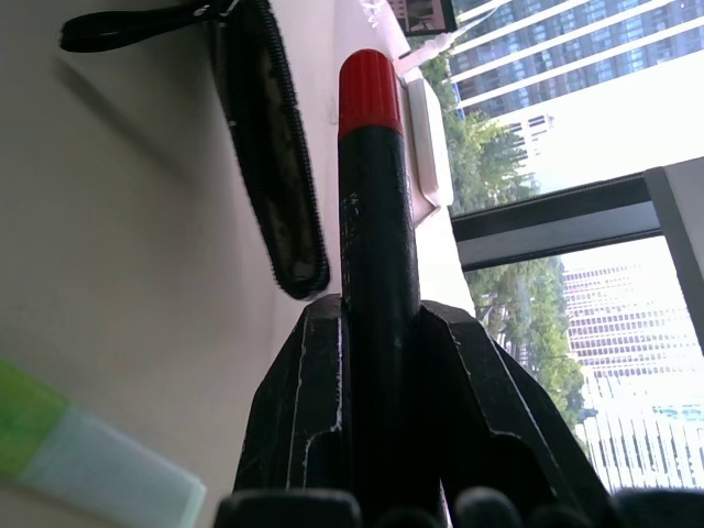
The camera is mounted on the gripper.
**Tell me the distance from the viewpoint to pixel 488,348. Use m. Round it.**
0.07 m

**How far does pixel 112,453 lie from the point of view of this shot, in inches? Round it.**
6 in

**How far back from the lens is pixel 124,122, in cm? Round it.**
18 cm

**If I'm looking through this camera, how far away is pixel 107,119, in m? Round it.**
0.18 m

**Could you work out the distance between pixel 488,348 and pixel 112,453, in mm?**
137 mm

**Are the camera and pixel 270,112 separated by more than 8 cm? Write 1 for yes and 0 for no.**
1

